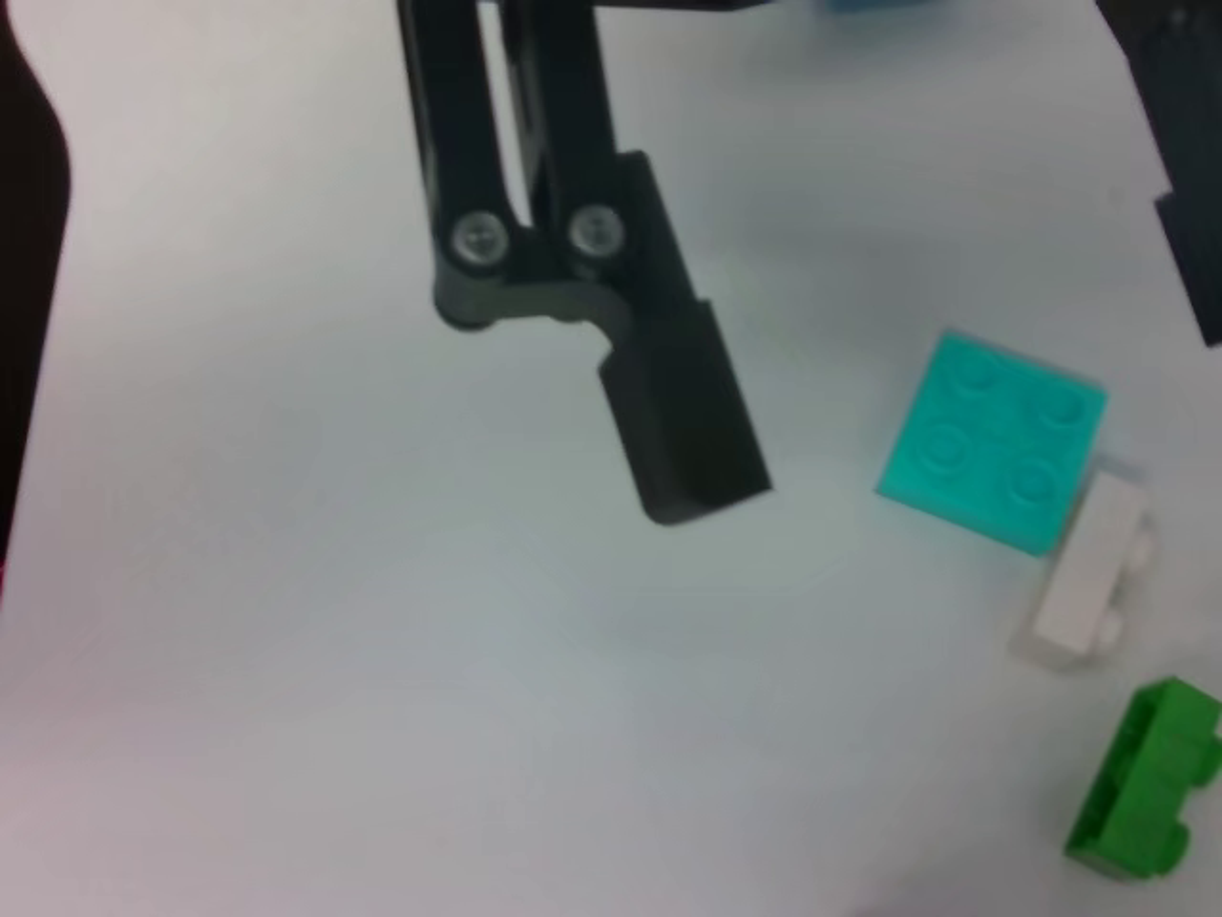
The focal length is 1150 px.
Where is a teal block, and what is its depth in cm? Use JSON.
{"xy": [990, 453], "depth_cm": 20.7}
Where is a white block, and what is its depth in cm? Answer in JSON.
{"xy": [1075, 625], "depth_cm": 19.6}
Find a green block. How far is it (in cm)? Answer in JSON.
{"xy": [1165, 755], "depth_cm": 18.5}
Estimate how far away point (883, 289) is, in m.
0.228
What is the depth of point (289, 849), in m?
0.198
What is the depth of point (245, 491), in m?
0.219
